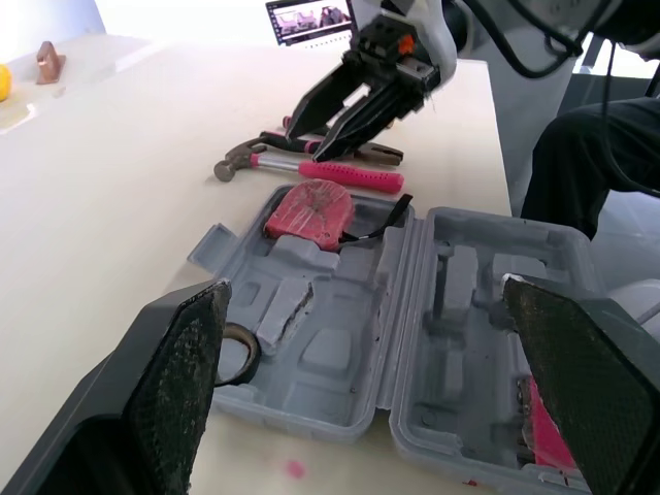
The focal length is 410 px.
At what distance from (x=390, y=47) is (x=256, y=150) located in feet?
0.670

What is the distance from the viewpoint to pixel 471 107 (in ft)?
1.686

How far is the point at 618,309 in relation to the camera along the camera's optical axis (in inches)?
2.87

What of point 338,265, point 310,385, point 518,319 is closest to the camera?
point 518,319

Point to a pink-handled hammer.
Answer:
[308,169]

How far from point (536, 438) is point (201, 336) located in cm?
17.4

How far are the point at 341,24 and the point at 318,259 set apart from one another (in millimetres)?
931

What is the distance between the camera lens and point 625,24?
0.878 ft

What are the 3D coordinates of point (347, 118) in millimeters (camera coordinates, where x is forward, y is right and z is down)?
(275, 11, -87)

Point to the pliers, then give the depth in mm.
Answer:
(375, 155), 409 mm

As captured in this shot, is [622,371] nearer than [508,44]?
Yes

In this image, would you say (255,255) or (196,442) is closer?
(196,442)

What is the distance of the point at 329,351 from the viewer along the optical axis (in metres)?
0.225

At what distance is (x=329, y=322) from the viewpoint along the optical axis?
24.0cm

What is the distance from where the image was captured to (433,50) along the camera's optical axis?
0.260 m

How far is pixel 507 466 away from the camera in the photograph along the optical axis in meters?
0.181

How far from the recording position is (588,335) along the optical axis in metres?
0.071

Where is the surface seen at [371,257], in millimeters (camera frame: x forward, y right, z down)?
(284, 28, 7)

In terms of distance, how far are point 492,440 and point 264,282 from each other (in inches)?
6.12
